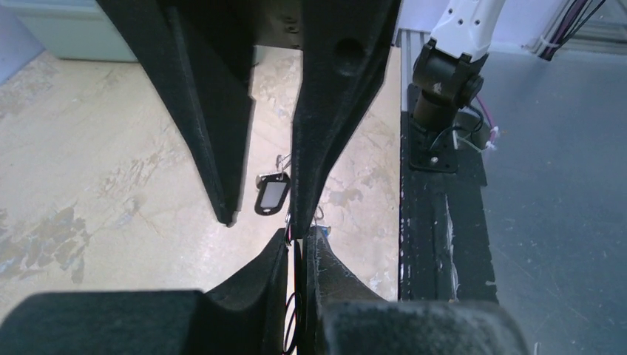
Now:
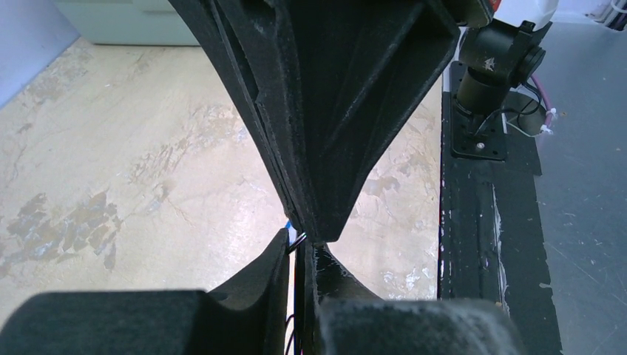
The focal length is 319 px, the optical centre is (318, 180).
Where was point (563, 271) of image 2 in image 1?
[506, 270]
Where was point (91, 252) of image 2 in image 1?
[57, 267]
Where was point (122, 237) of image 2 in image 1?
[91, 251]
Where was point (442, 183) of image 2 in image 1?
[401, 194]
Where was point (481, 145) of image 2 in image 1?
[435, 159]
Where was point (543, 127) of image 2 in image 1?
[488, 143]
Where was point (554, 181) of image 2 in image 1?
[498, 191]
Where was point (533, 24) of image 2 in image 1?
[470, 57]
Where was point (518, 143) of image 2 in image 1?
[467, 158]
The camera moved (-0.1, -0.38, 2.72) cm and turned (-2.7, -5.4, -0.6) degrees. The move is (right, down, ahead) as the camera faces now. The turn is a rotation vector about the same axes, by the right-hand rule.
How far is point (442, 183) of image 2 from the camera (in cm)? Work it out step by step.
In image 1: (401, 194)
Lens distortion: small
With the camera's turn undone = (401, 194) rotated by (2.7, 5.4, 0.6) degrees = (434, 180)
Disparity in x = 434 - 442 = -8 px, too small to triangulate
Estimated depth ≈ 40.9 cm
